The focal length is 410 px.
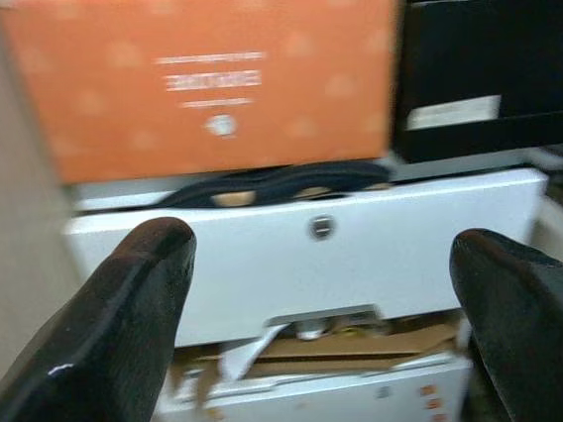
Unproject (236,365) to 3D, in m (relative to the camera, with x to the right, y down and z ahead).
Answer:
(-0.048, 0.166, 0.433)

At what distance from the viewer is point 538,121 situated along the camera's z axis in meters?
0.337

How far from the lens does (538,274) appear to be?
0.068 m

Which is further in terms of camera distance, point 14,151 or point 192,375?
point 192,375

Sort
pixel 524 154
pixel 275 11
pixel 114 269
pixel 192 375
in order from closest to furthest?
pixel 114 269
pixel 275 11
pixel 524 154
pixel 192 375

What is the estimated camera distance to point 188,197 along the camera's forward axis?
355 millimetres

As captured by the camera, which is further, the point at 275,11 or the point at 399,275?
the point at 399,275

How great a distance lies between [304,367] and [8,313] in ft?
1.011

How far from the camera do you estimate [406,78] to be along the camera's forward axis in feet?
1.027

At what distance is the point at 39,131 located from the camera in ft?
1.057

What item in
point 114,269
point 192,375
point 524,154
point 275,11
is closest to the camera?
point 114,269

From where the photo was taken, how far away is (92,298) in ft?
0.211

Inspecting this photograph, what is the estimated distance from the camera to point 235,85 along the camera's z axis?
31.8cm

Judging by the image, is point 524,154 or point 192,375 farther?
point 192,375

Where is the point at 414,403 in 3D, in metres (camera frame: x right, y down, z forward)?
(0.181, 0.262, 0.537)

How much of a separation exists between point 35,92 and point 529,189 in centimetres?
42.2

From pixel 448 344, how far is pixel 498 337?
1.544ft

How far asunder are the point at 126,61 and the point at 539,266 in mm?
309

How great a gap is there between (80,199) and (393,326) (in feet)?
1.212

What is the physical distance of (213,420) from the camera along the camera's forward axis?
503 mm

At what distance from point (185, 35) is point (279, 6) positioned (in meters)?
0.071

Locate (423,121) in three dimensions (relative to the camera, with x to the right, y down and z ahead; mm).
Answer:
(116, -73, 329)

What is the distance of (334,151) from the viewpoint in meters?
0.348
